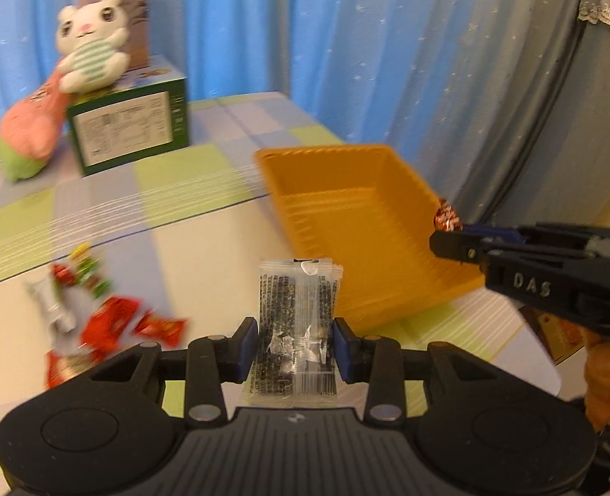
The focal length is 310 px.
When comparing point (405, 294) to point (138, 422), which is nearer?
point (138, 422)

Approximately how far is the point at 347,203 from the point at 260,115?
320 millimetres

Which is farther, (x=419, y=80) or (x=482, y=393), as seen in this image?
(x=419, y=80)

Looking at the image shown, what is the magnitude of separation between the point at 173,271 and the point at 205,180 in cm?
16.8

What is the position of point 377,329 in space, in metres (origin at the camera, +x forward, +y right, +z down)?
(0.311, 0.076, 0.085)

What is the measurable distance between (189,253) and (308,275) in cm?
23.4

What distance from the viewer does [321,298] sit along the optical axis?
15.1cm

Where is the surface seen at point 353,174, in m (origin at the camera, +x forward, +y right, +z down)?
(0.454, 0.073, -0.111)

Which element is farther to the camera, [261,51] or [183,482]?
[261,51]

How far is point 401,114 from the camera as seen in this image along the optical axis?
951 mm

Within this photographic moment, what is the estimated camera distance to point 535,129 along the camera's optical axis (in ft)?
2.983

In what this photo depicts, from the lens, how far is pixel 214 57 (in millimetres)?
693

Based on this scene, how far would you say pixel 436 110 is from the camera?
94.1cm

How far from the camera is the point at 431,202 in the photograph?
378 mm

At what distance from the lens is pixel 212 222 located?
1.262 feet

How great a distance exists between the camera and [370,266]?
0.372 m

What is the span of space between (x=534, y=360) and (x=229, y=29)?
0.941 meters

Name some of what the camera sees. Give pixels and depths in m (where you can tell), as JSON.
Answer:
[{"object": "white plush rabbit", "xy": [92, 40], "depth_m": 0.306}, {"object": "green box", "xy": [130, 123], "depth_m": 0.406}, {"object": "table", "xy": [204, 182], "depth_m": 0.434}, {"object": "orange bin", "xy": [337, 210], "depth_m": 0.430}, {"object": "pink plush", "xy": [31, 132]}]
